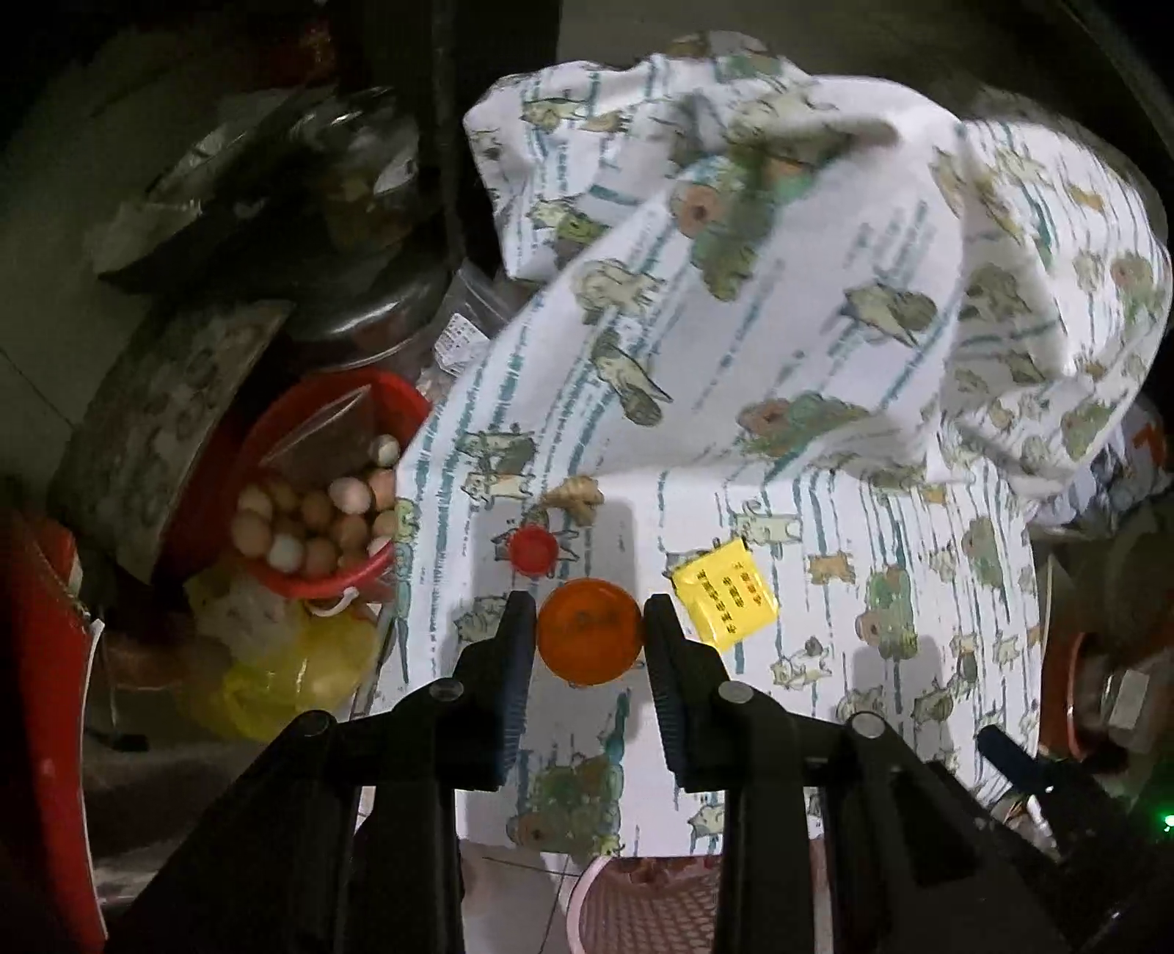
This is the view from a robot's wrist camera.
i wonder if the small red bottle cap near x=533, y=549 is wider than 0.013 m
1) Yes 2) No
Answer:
1
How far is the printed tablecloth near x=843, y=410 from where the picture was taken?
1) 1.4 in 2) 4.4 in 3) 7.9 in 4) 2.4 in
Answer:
3
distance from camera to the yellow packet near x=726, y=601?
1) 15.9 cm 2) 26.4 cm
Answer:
2
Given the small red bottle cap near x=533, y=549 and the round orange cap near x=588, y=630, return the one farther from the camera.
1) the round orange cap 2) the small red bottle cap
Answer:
2
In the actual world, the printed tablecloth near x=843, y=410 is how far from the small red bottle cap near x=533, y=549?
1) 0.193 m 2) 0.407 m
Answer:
1
